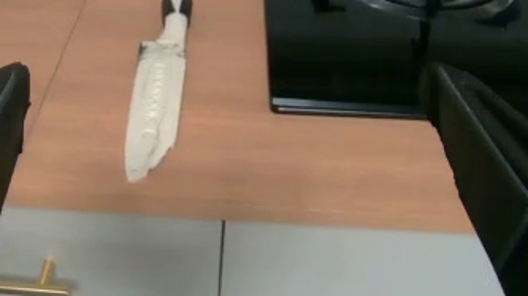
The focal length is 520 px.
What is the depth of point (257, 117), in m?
0.421
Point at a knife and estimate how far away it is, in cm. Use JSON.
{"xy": [154, 111], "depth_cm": 41.2}
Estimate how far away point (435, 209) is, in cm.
35.6
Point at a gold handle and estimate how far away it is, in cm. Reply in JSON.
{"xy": [45, 288], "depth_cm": 45.9}
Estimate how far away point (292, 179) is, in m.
0.376
